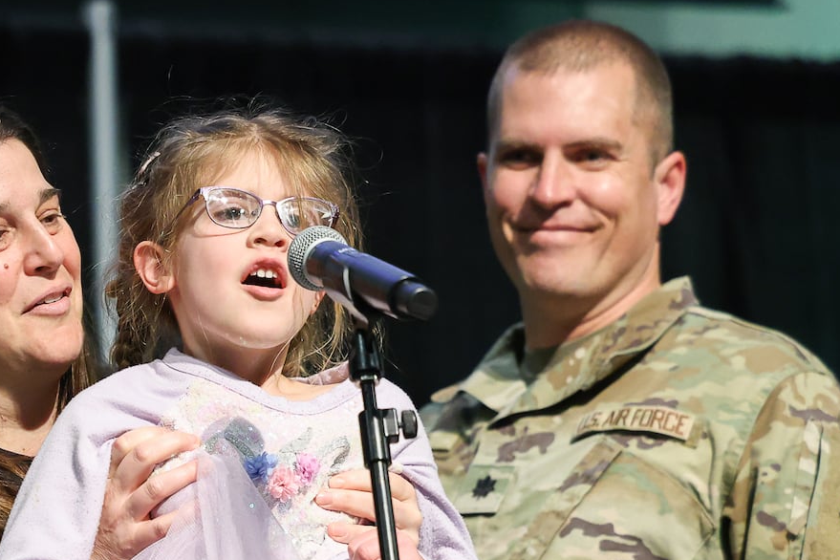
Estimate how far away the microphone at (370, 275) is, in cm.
446.0
